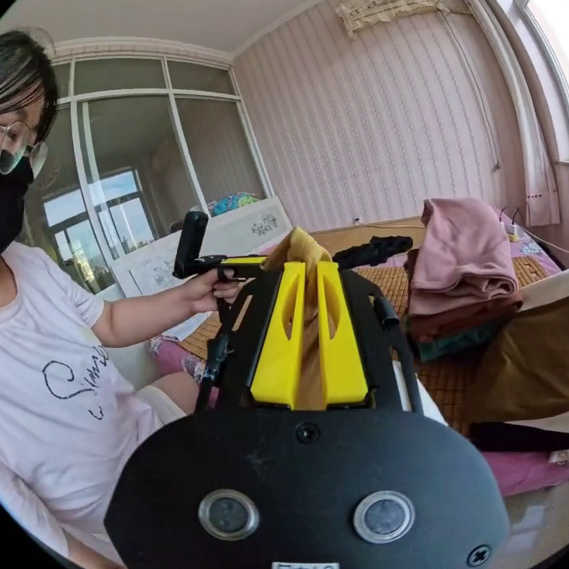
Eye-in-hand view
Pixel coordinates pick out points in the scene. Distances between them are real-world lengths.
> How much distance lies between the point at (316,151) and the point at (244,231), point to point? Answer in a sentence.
The distance of the point at (316,151) from the point at (244,231) is about 1.13 m.
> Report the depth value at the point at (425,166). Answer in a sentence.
Measured from the camera, the point at (425,166) is 1.53 m away.
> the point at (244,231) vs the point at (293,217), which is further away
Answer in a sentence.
Depth comparison of the point at (244,231) and the point at (293,217): the farther is the point at (293,217).
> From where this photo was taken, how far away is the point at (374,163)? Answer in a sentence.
The point at (374,163) sits 1.76 m from the camera.
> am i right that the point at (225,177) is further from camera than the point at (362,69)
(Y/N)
Y
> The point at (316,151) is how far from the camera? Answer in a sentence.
The point at (316,151) lies at roughly 1.99 m from the camera.
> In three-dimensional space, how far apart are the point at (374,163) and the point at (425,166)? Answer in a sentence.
The segment joining the point at (374,163) and the point at (425,166) has a length of 0.49 m.
